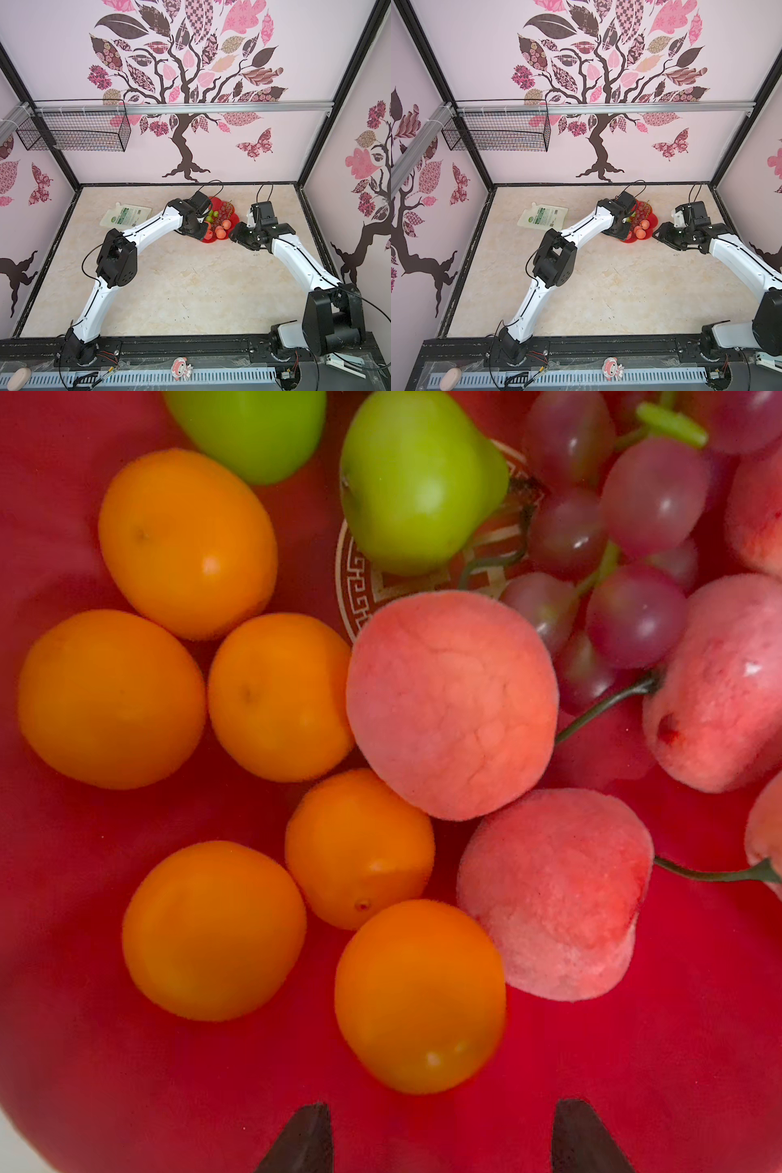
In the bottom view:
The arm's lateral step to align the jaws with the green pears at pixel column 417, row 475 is 0.2 cm to the left.
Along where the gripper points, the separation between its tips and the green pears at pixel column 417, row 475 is 5.8 cm.
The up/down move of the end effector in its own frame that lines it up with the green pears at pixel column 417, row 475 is 9.8 cm up.
